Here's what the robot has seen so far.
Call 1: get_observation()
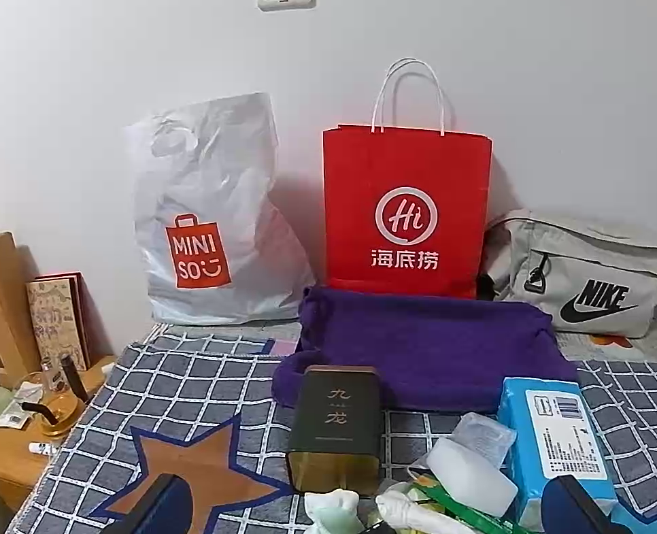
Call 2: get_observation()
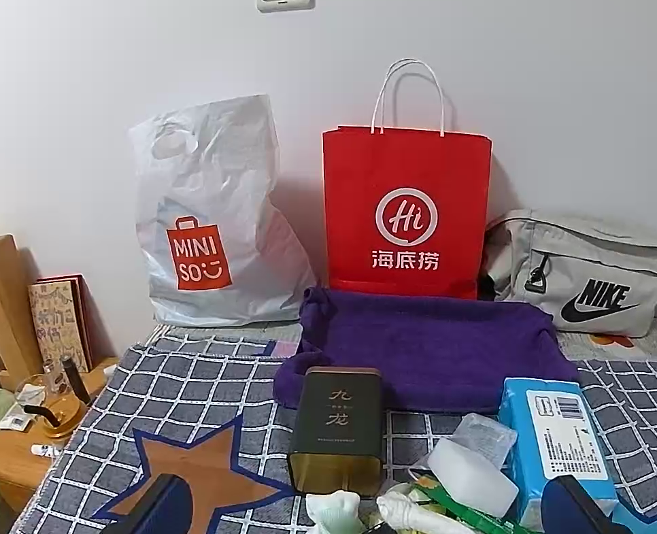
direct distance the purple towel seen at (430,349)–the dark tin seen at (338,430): 0.25m.
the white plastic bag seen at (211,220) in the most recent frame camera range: 0.51m.
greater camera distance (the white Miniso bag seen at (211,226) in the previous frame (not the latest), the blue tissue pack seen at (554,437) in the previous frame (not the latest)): The white Miniso bag.
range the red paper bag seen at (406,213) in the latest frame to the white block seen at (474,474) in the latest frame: 0.38m.
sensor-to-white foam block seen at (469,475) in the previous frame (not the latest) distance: 0.28m.
